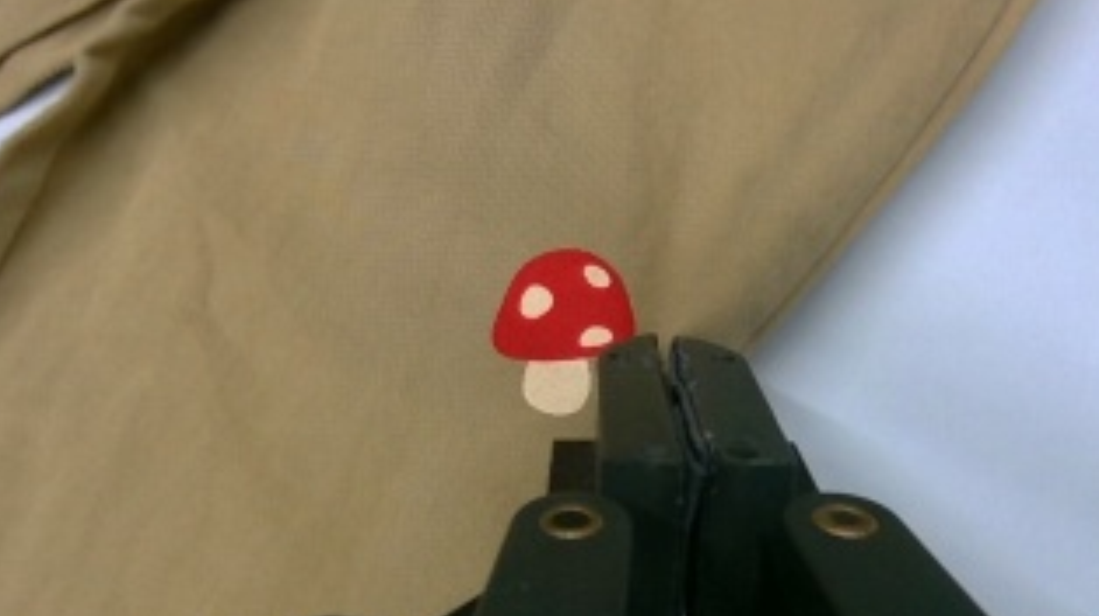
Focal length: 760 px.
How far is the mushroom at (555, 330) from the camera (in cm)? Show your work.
Real span ≈ 2.7 cm
Edge pixels: (523, 378), (604, 259)
Apparent span = √((604 - 523)² + (378 - 259)²) = 144 px
Depth = focal length · real span / apparent span = 760 · 2.7 / 144 = 14.2 cm
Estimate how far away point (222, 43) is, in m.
0.19
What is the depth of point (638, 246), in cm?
14.3
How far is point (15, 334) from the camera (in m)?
0.18
